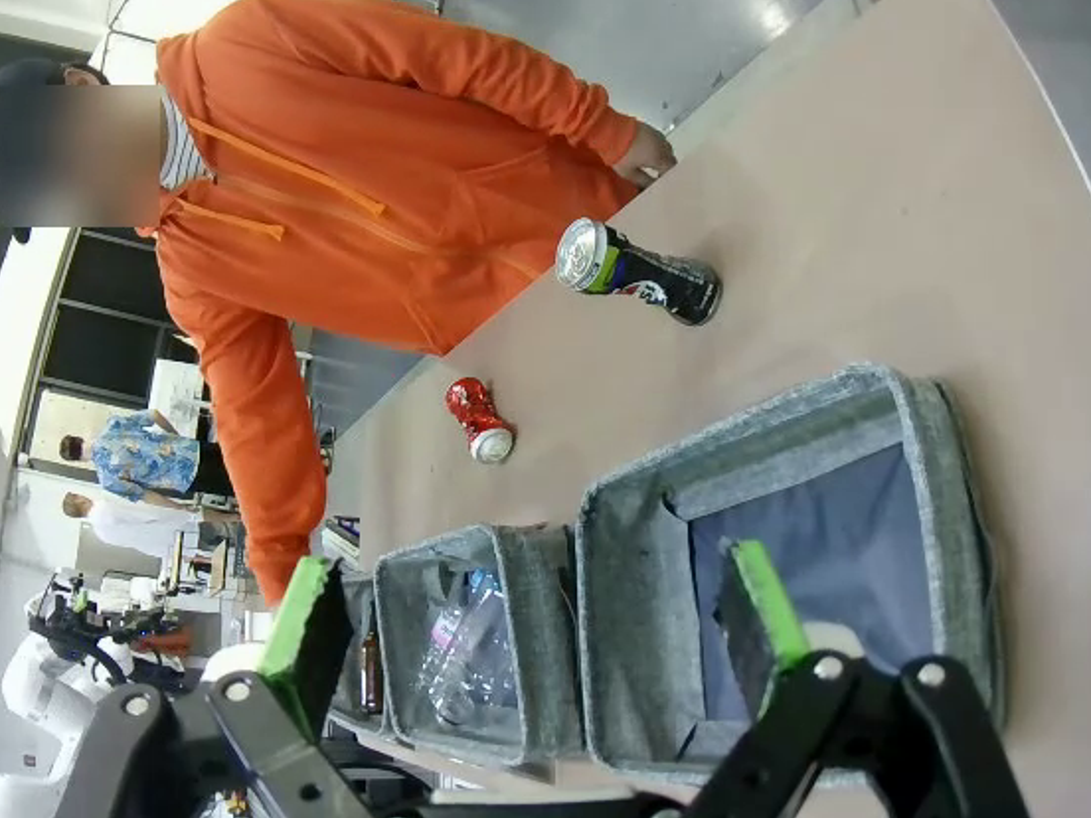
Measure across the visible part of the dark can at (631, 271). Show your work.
Physical span ≈ 14.3 cm
Edges: (557, 247), (720, 301)
Span in pixels = √((720 - 557)² + (301 - 247)²) = 172 px
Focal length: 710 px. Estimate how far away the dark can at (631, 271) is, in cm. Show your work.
Distance from the camera = focal length · physical span / span in pixels = 710 · 14.3 / 172 = 59.0 cm
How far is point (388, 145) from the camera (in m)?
0.816
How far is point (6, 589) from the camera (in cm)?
461.6
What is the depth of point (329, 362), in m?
5.765
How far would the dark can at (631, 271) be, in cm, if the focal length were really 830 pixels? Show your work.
Distance from the camera = focal length · physical span / span in pixels = 830 · 14.3 / 172 = 69.0 cm
